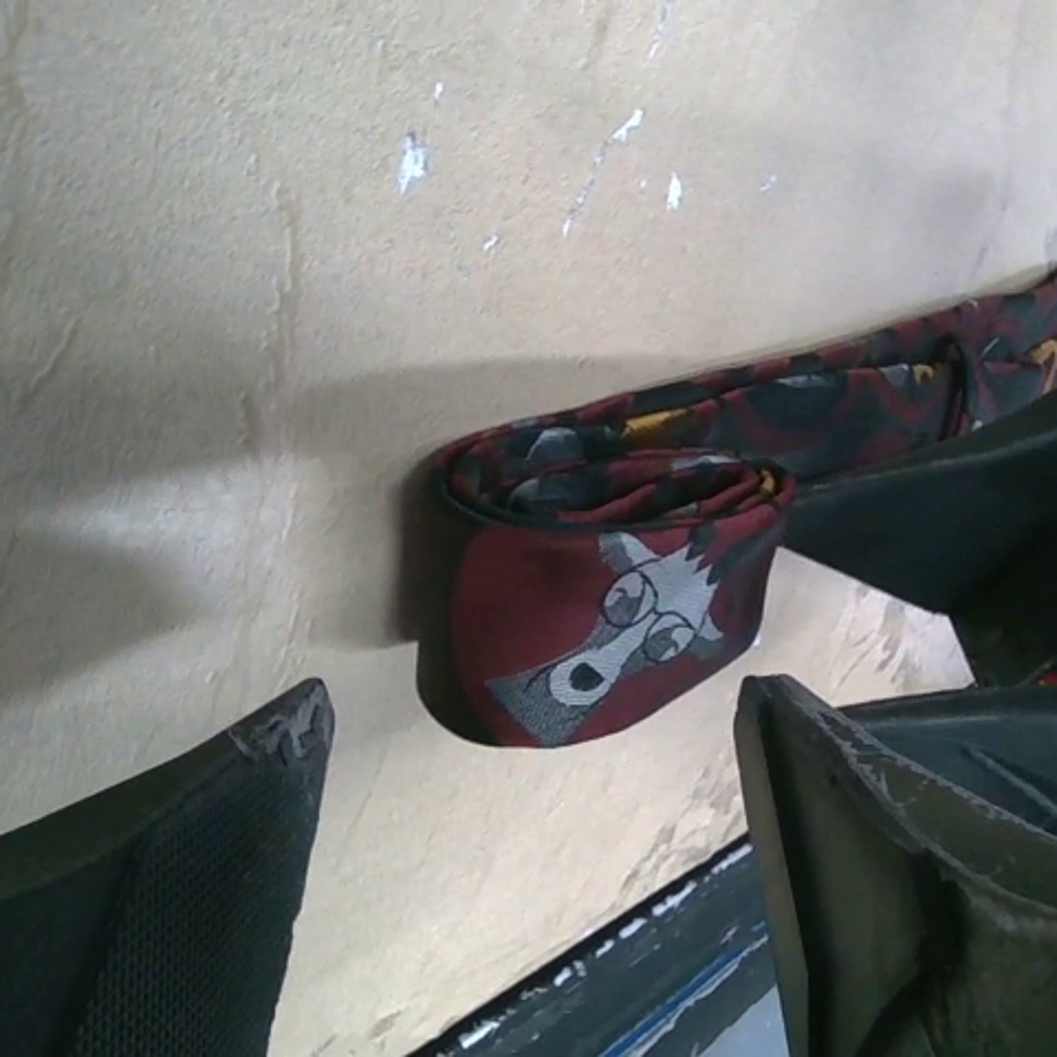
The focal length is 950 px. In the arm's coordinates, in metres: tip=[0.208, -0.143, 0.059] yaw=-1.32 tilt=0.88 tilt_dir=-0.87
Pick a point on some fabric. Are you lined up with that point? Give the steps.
Fabric: at (617, 496)
Going straight down, the gripper lands at: (355, 578)
Offset right in the image ~ 0.044 m
Offset up in the image ~ 0.011 m
Image right, in the arm's axes = (cos(yaw), sin(yaw)) = (cos(-1.32), sin(-1.32)) = (0.248, -0.969)
Image up, in the arm's axes = (-sin(yaw), cos(yaw)) = (0.969, 0.248)
Move = offset right * image right + offset up * image up = 0.044 * (0.248, -0.969) + 0.011 * (0.969, 0.248) = (0.022, -0.040) m
Goal = tip + move = (0.208, -0.143) + (0.022, -0.040) = (0.230, -0.183) m
Distance to move = sqrt(0.022**2 + (-0.040)**2) = 0.046 m
Lined up (within 0.02 m)? 0.046 >= 0.02, so no
